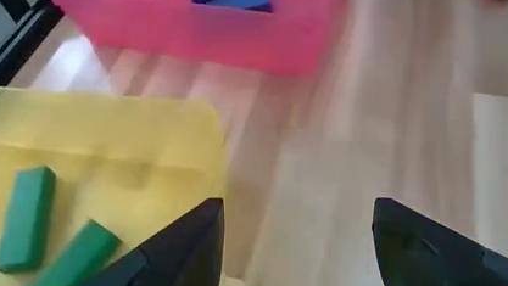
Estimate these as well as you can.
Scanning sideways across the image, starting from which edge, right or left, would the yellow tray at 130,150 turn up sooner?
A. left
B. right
A
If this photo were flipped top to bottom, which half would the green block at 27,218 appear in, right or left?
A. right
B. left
B
